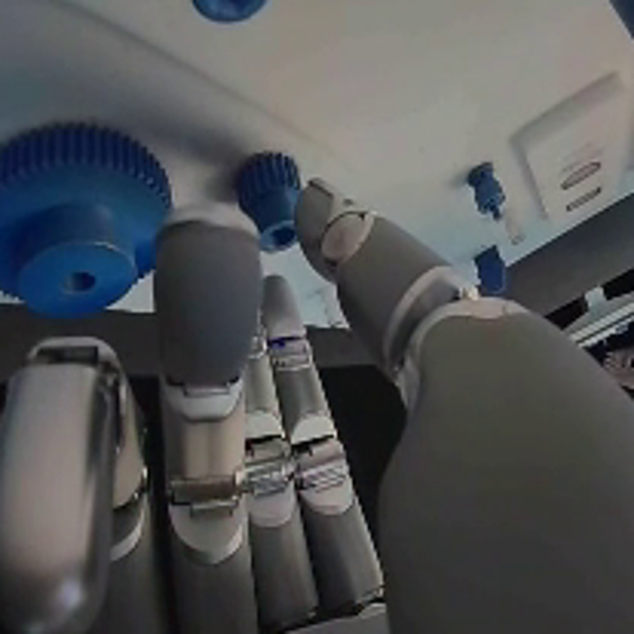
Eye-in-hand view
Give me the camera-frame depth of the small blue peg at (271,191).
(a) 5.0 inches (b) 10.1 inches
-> (a) 5.0 inches
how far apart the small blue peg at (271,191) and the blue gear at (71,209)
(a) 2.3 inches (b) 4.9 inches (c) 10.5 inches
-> (a) 2.3 inches
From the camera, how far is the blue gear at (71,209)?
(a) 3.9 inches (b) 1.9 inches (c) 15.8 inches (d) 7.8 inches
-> (a) 3.9 inches
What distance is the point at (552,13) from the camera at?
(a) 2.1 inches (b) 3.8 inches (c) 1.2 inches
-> (b) 3.8 inches
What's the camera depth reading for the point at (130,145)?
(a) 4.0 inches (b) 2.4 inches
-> (a) 4.0 inches
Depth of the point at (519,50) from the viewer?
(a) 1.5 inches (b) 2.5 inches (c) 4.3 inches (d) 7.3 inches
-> (c) 4.3 inches
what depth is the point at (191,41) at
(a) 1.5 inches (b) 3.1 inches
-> (b) 3.1 inches
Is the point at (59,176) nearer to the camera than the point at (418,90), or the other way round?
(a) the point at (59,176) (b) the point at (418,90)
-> (a) the point at (59,176)
